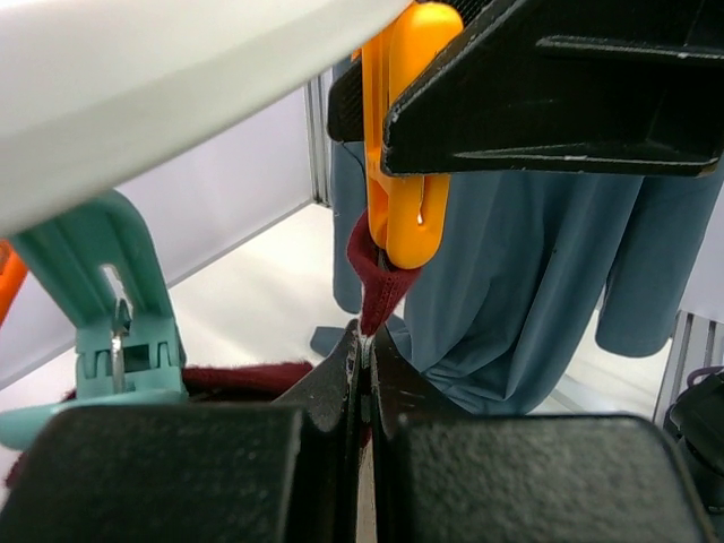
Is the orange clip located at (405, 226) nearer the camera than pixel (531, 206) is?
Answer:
Yes.
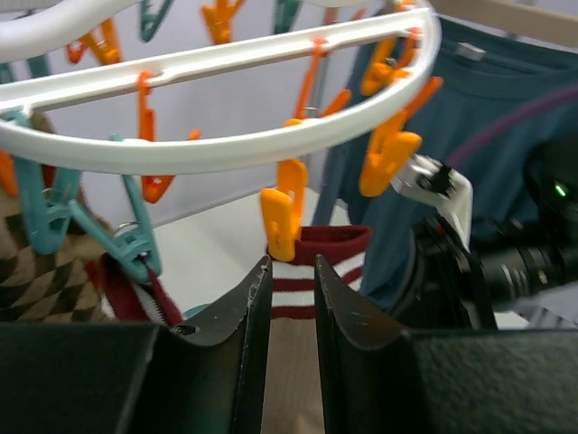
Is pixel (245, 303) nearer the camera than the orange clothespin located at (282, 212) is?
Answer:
Yes.
